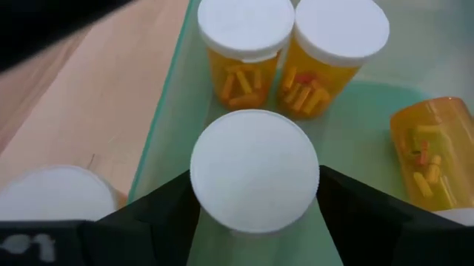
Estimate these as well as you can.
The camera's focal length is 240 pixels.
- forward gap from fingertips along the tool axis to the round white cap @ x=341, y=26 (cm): 3.5
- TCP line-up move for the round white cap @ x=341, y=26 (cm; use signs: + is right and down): [+4.1, -6.6]
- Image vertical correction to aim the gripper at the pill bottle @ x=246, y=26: up
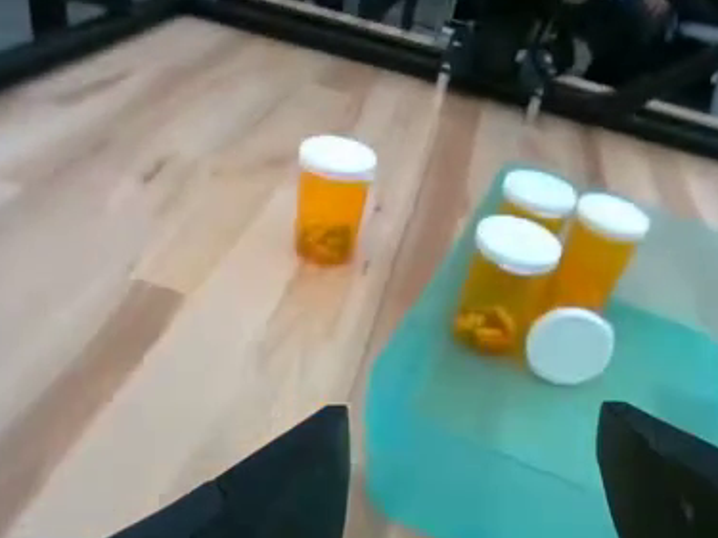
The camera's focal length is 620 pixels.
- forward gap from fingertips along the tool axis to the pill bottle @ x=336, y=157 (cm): 27.1
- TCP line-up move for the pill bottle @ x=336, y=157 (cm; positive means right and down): [-6.2, -2.4]
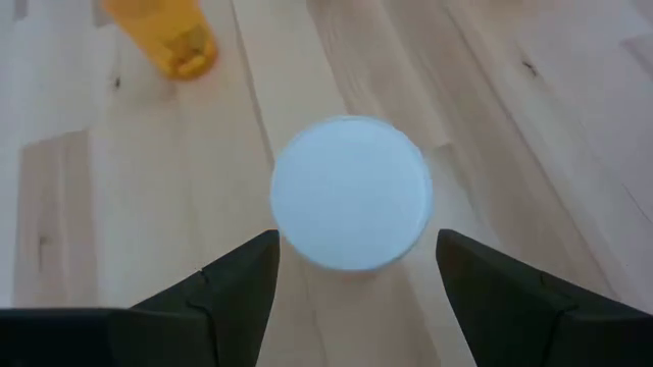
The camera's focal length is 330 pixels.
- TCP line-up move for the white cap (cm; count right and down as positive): [-0.4, -2.2]
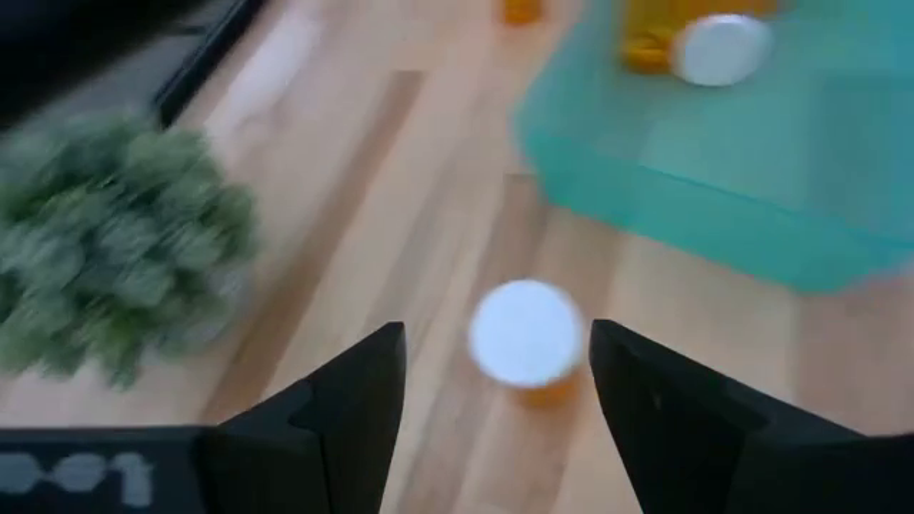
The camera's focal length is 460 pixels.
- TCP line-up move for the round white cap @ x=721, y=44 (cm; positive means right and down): [+15.1, -8.5]
